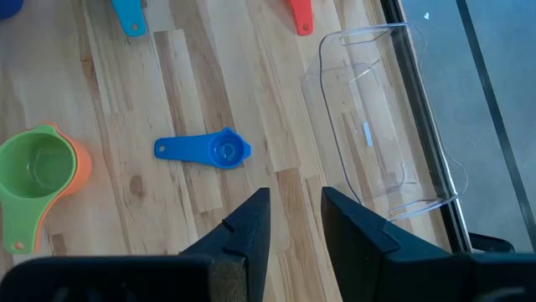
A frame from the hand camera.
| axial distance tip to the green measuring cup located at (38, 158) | 8.7 inches |
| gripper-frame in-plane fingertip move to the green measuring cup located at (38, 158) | 12.3 inches left; 2.9 inches down |
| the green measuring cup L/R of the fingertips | left |
